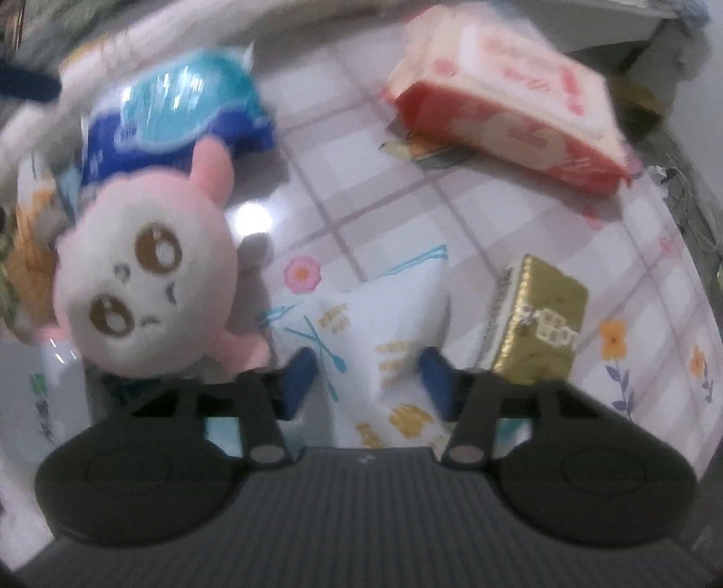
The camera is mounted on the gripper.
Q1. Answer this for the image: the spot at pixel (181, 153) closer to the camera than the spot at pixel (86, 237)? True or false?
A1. False

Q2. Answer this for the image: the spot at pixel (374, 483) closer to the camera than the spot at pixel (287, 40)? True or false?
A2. True

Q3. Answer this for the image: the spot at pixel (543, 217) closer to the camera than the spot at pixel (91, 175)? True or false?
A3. False

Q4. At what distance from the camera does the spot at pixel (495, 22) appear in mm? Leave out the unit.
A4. 247

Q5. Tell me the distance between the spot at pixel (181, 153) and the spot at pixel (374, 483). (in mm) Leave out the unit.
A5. 176

